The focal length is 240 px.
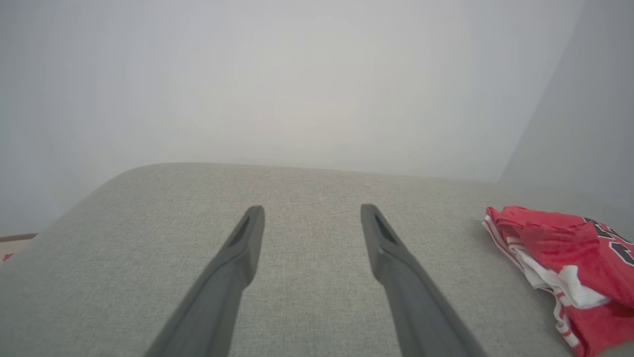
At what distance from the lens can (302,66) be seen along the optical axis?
1.886 feet

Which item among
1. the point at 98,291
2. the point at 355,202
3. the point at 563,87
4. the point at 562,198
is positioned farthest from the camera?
the point at 563,87

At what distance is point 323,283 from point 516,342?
0.600 feet

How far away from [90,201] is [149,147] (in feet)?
1.076

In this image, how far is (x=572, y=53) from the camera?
1.950 feet

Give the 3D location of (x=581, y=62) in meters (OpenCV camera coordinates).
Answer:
(0.711, -0.290, 0.608)

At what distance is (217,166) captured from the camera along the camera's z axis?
1.543 feet

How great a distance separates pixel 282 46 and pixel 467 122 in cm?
53.8

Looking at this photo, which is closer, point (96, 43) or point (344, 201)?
point (344, 201)

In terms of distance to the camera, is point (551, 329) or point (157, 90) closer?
point (551, 329)

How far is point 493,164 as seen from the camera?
0.737 meters

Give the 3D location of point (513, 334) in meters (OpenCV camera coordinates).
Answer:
(0.183, 0.153, 0.213)

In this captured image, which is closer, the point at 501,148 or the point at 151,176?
the point at 151,176

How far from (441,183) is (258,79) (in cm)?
47.1

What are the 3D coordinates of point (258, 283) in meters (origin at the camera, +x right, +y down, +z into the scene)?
(-0.058, 0.111, 0.235)

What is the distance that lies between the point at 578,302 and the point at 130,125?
2.855 ft

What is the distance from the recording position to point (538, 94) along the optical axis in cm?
64.3

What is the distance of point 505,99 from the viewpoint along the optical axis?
644 millimetres

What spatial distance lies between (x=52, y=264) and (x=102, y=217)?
81 millimetres

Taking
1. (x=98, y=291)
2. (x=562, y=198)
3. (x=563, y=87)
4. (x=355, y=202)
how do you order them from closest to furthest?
(x=98, y=291)
(x=355, y=202)
(x=562, y=198)
(x=563, y=87)

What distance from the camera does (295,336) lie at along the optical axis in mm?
197

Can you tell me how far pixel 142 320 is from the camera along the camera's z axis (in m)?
0.196

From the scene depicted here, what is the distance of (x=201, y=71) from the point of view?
1.854 feet
